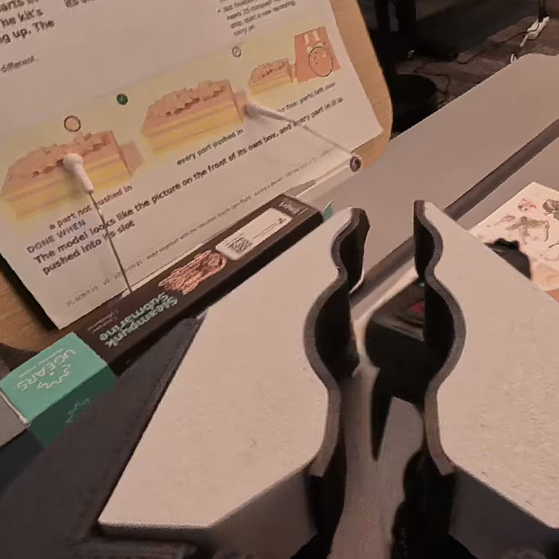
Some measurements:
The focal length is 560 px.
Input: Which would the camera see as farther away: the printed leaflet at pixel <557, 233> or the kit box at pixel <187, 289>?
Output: printed leaflet
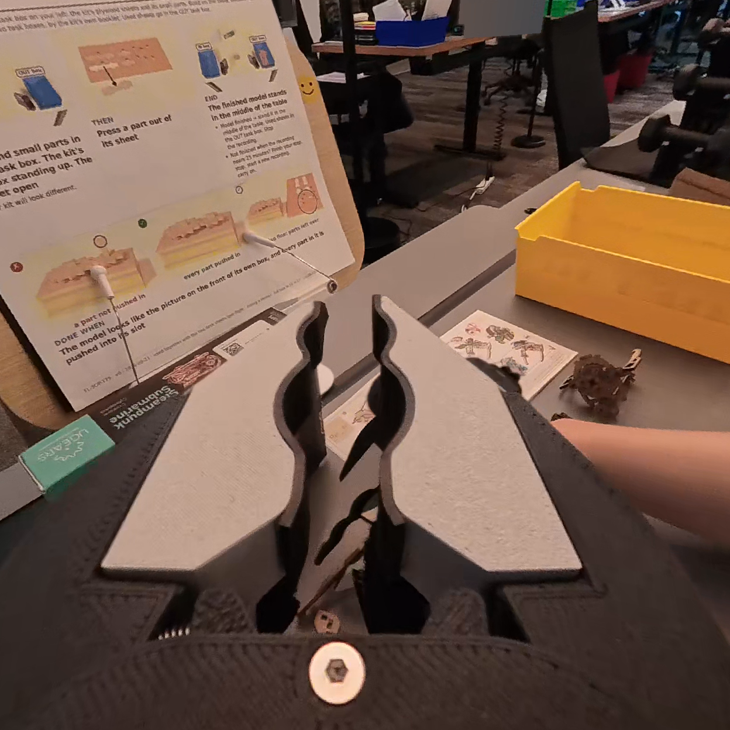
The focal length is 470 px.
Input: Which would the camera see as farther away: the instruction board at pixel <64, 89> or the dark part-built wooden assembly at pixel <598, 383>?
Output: dark part-built wooden assembly
